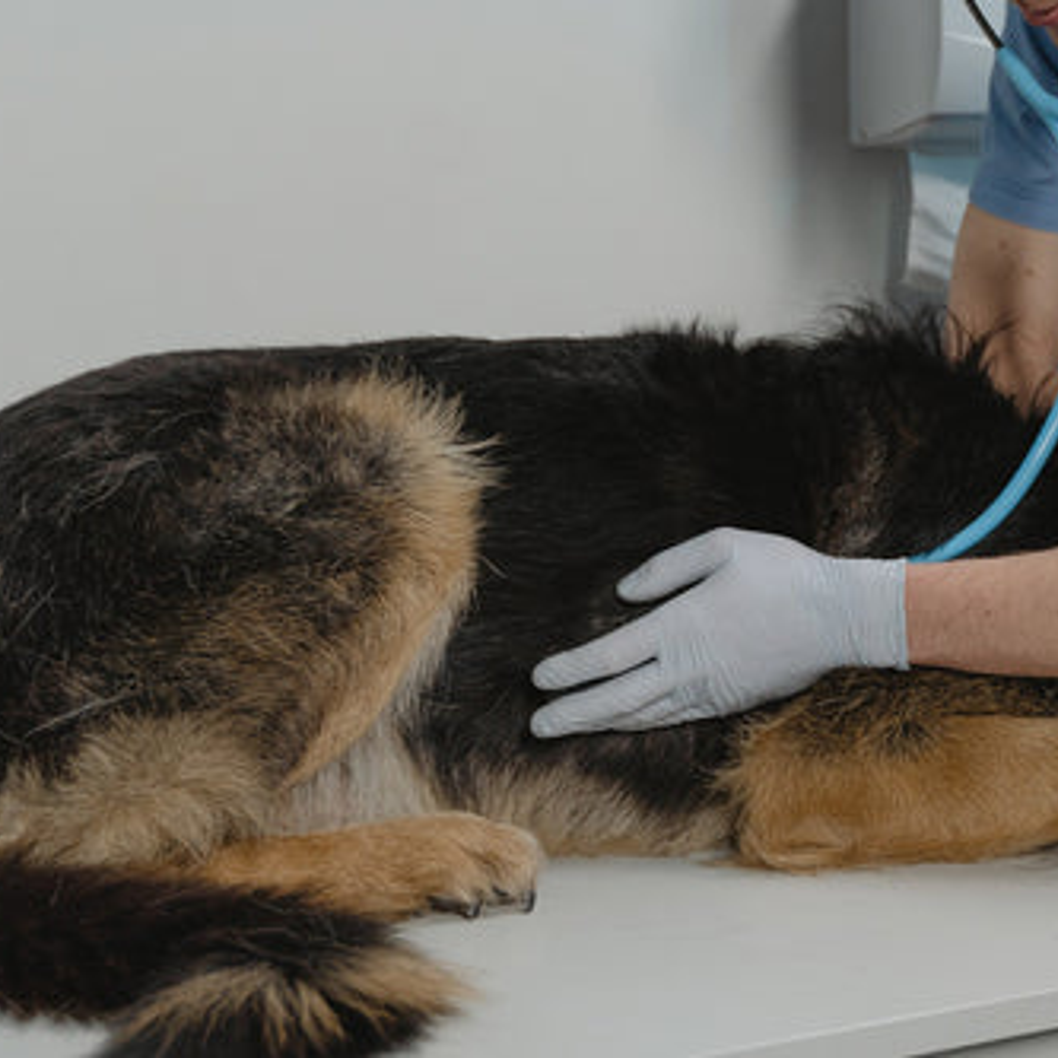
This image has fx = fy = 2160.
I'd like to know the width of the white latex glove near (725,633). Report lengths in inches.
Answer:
That'd be about 3.6 in.
